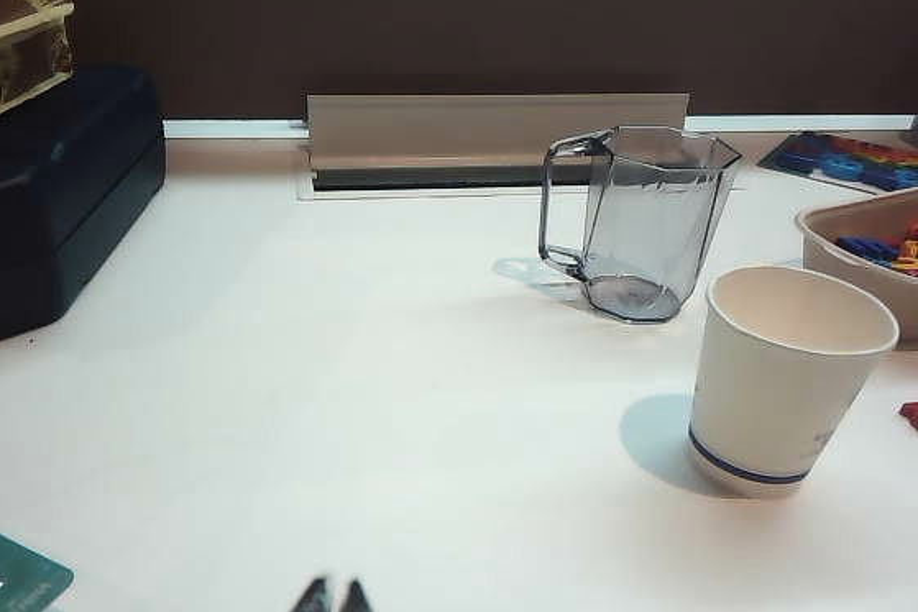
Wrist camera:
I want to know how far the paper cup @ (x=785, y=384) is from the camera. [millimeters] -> The camera is 295 millimeters from the paper cup @ (x=785, y=384).
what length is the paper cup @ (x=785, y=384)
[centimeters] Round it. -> I'd say 10 centimeters.
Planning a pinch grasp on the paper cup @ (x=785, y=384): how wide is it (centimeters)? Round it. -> Roughly 6 centimeters.
